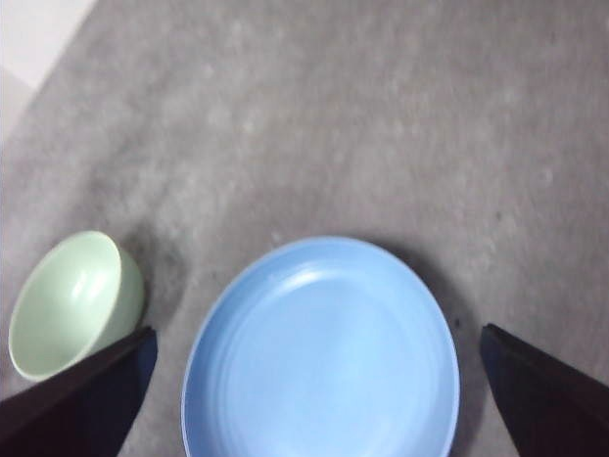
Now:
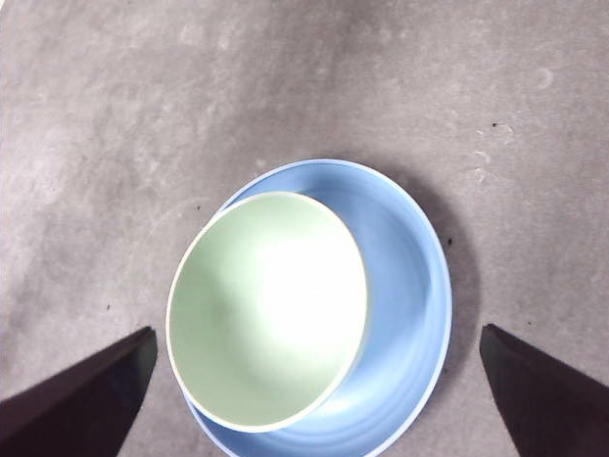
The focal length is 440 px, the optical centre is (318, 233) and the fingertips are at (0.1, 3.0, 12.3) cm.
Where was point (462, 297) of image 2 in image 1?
[469, 381]
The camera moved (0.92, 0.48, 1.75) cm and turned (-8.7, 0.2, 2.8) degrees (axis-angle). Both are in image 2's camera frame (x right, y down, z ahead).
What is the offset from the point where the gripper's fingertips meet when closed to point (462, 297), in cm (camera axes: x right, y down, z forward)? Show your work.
Same point in image 1: (469, 381)
Lens distortion: small
Corrected for the turn = (469, 381) rotated by (8.7, -0.2, -2.8) degrees = (467, 303)
Disparity in y = 303 − 297 = 6 px, too small to triangulate
Depth by eye ≈ 26.6 cm
Right of the camera = (x − centre x) × depth ÷ focal length = (462 − 318) × 26.6 ÷ 440 = 8.7 cm
Down from the camera = (y − centre y) × depth ÷ focal length = (297 − 233) × 26.6 ÷ 440 = 3.9 cm
From the fingertips = (right, down, depth) − fingertips = (8.7, 3.9, 26.6) − (0.1, 3.0, 12.3) = (8.6, 0.9, 14.3) cm
Would the fingertips close on that exact spot? no
